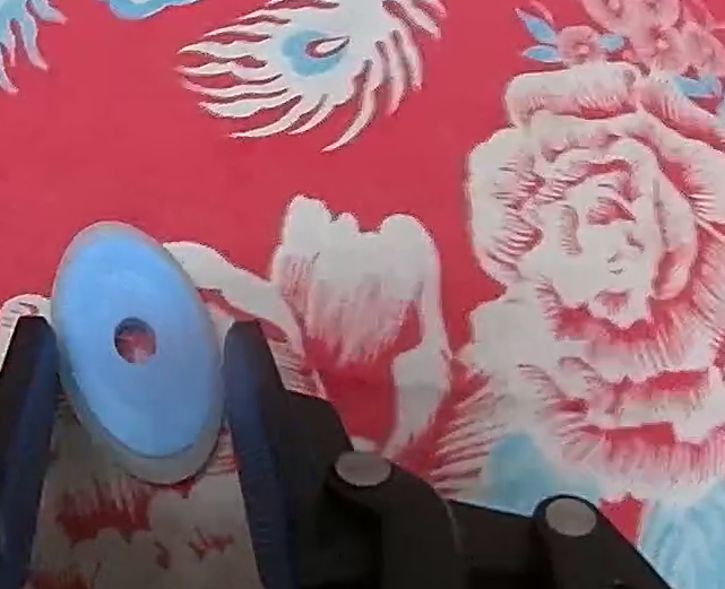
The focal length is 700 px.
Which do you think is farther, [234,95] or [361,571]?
[234,95]

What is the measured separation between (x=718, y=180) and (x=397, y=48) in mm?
100

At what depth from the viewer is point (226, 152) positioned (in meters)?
0.16

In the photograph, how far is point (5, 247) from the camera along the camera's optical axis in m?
0.14

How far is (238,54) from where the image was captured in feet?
0.55

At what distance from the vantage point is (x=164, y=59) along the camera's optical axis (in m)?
0.17

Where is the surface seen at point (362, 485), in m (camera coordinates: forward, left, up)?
(0.085, -0.001, -0.024)

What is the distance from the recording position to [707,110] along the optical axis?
0.19m

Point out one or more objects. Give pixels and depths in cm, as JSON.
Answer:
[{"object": "light-blue oval disc", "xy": [136, 353], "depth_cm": 12.8}]

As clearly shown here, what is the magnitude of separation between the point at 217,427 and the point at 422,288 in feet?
0.17

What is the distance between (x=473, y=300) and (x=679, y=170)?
76mm

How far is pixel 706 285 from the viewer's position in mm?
162

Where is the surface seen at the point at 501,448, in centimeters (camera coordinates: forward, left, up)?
(13.8, -2.9, -3.1)

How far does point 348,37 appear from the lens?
0.18m

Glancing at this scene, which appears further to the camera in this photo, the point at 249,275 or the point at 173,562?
the point at 249,275

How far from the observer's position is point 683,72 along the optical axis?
19.3 centimetres

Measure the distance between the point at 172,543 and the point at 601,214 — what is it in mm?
121
